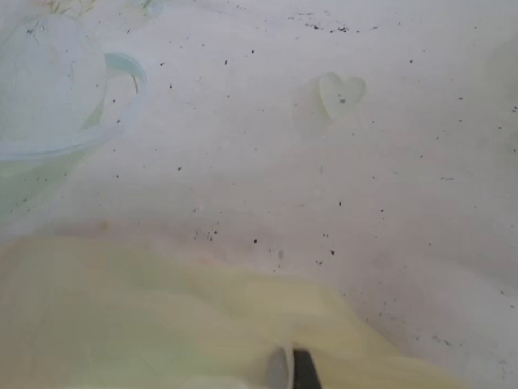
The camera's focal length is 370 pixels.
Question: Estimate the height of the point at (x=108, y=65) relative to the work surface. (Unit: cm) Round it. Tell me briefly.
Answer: The point at (x=108, y=65) is 0 centimeters above the work surface.

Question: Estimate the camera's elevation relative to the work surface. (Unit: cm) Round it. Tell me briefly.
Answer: The camera is 24 centimeters above the work surface.

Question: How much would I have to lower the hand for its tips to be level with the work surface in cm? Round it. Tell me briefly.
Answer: The tool tip's height over the work surface is 13 centimeters.

